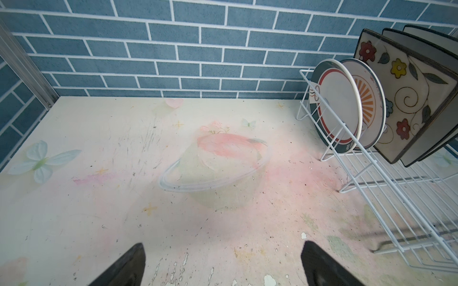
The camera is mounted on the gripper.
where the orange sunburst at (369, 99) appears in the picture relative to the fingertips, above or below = above
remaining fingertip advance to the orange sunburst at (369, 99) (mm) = 243
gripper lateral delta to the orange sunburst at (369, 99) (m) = right: 0.268
